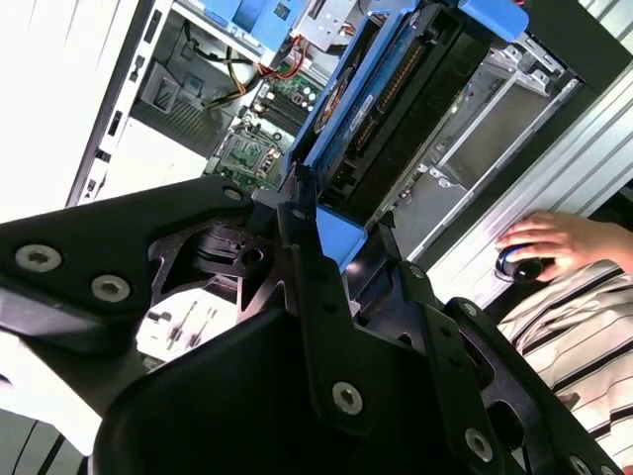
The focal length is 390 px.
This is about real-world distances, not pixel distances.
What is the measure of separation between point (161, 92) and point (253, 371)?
1.112 feet

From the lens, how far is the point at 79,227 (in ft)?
0.244

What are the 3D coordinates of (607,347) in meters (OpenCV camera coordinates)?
(0.568, 0.218, 0.751)

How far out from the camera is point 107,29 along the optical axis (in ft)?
0.999

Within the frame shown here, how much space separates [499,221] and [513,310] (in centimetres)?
43.6

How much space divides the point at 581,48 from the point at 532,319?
73.6 cm

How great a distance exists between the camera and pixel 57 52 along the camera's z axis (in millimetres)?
312

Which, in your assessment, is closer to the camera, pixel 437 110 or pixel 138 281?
pixel 138 281

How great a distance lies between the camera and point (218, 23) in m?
0.312

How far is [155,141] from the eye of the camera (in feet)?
1.202

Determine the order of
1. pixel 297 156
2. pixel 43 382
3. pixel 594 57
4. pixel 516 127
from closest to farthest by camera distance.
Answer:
pixel 43 382
pixel 297 156
pixel 594 57
pixel 516 127

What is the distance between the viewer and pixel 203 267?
105mm

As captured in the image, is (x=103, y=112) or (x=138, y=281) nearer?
(x=138, y=281)

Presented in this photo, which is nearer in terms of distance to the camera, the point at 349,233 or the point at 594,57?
the point at 349,233

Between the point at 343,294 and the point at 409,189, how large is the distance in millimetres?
476

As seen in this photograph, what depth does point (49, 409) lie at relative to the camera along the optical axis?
0.214ft

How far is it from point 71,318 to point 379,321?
0.083 metres

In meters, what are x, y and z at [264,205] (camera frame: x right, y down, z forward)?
(-0.015, -0.009, 0.120)

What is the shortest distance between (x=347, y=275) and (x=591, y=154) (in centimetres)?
56.1

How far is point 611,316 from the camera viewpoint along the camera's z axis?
0.760 m

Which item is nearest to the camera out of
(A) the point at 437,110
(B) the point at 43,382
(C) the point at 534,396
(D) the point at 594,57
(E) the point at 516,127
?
(B) the point at 43,382

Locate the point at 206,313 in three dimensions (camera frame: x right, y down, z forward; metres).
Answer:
(-0.187, 0.134, 0.674)

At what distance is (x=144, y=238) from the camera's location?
7.9 cm
